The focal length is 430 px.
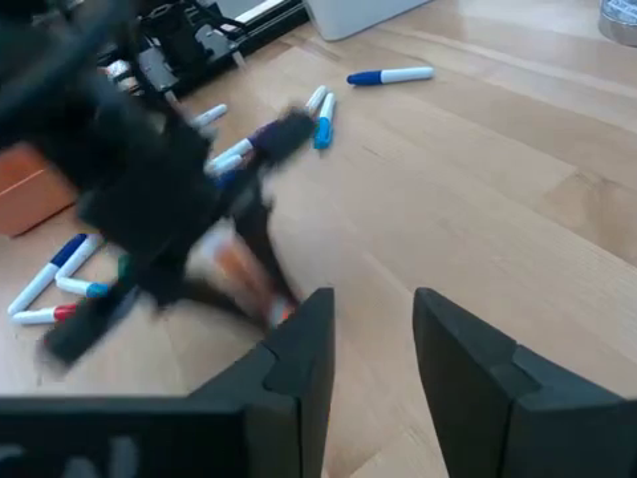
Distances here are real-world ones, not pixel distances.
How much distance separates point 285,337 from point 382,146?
30.1 centimetres

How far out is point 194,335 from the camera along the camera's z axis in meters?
0.287

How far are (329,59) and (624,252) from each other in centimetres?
39.2

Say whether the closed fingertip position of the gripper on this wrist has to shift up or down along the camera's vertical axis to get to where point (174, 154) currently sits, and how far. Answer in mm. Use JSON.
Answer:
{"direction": "up", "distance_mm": 55}

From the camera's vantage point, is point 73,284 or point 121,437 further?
point 73,284

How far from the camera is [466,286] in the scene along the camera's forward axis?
24.1 cm

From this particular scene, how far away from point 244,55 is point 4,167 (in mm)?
325

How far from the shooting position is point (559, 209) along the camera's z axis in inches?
9.99

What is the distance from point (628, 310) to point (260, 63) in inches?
19.93

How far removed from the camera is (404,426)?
7.95 inches

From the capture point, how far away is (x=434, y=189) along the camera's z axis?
0.993 ft

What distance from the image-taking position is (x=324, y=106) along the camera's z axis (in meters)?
0.420

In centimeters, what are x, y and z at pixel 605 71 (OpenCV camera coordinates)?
(22.6, -13.2, 32.6)

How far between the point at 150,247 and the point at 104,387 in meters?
0.143

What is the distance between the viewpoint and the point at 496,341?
7.5 cm

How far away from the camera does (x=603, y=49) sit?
346 millimetres

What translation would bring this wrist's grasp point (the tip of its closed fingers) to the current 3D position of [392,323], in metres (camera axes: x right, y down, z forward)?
(0.025, 0.028, 0.133)

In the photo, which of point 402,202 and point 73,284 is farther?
point 73,284

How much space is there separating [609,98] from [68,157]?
0.346 meters

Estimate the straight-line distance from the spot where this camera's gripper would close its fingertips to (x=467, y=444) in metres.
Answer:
0.040

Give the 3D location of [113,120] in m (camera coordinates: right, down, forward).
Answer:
(-0.086, -0.050, 0.186)

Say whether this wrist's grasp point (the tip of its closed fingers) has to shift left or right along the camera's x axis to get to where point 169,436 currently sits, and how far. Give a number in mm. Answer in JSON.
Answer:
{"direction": "left", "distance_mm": 29}

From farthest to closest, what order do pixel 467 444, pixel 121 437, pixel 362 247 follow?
pixel 362 247
pixel 467 444
pixel 121 437

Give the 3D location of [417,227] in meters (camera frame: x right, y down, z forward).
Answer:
(0.066, -0.007, 0.284)

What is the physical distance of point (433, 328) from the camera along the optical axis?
0.088 metres

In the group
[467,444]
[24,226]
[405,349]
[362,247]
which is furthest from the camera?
[24,226]
